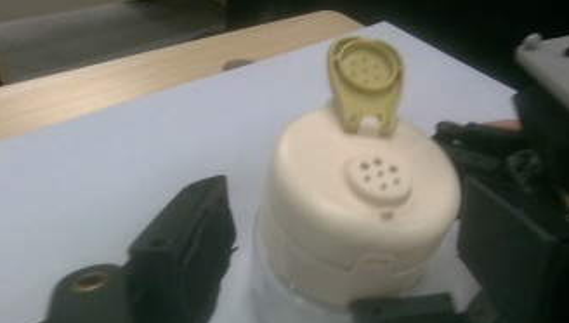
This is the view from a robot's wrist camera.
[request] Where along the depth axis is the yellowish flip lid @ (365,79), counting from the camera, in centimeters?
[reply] about 16.4 cm
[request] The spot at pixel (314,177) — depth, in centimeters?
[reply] about 13.4 cm
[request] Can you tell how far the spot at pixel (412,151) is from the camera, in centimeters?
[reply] about 15.5 cm
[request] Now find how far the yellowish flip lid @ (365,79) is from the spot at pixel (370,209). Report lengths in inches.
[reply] about 2.5 in
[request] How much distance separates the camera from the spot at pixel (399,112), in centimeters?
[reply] about 38.6 cm
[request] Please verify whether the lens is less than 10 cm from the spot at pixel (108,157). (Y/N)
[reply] N
